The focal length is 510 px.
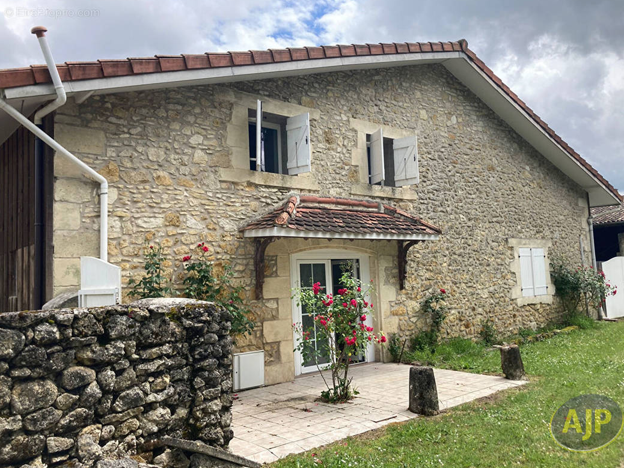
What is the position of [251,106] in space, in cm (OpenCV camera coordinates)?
(-87, -185, 734)

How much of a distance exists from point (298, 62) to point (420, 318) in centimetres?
503

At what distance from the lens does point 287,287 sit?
24.5 feet

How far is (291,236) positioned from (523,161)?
26.1ft

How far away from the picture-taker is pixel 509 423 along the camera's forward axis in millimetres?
5094

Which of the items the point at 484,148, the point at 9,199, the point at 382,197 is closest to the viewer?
the point at 9,199

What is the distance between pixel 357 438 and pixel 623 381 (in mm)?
4140

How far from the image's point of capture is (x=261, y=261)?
703cm

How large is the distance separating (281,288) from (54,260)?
305 cm

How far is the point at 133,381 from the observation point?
11.8 feet

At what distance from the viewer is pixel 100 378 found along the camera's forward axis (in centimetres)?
341

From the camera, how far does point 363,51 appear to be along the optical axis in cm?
824

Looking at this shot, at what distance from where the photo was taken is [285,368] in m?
7.29

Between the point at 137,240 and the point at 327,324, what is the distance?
2499 millimetres

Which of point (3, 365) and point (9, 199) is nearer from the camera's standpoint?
point (3, 365)

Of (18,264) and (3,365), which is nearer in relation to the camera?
(3,365)

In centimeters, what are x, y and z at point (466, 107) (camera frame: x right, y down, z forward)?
(334, -272, 1091)

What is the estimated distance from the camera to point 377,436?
481cm

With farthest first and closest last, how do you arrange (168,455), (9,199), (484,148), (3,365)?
(484,148)
(9,199)
(168,455)
(3,365)

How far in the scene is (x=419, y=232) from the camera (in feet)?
27.0

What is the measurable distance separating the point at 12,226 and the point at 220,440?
452 cm

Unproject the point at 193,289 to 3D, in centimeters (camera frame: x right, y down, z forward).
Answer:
(-146, 69, 626)

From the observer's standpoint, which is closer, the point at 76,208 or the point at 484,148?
the point at 76,208
